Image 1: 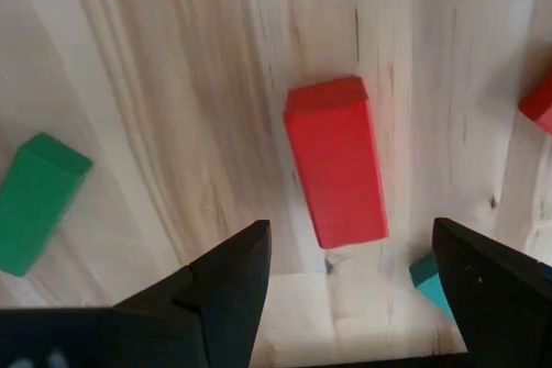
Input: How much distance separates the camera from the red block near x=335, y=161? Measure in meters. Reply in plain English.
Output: Judging by eye, the red block near x=335, y=161 is 0.129m from the camera.
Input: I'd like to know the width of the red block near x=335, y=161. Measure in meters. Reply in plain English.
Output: For the red block near x=335, y=161, the width is 0.029m.
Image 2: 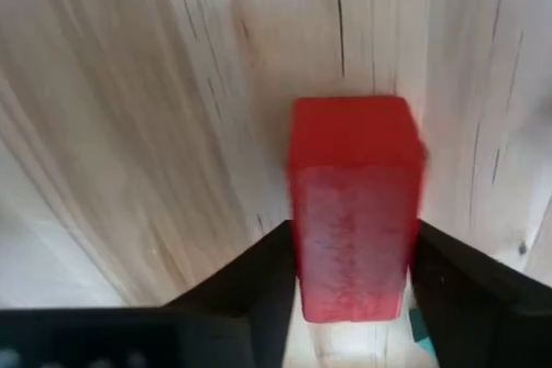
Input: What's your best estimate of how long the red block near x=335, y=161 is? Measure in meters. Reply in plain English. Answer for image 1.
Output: The longest visible dimension of the red block near x=335, y=161 is 0.067m.
